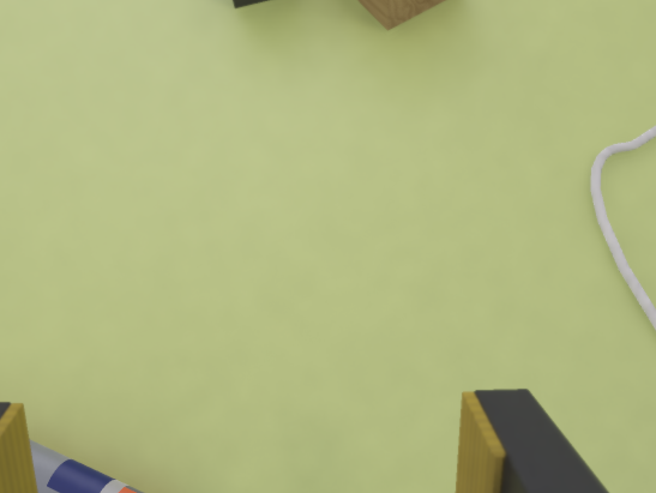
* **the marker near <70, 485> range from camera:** 18.2 cm
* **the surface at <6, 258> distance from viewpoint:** 23.7 cm
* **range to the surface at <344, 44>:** 27.3 cm
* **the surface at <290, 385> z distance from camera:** 20.5 cm
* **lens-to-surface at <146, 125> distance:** 26.2 cm
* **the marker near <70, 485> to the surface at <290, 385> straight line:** 7.0 cm
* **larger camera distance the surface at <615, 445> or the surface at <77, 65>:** The surface at <77, 65>
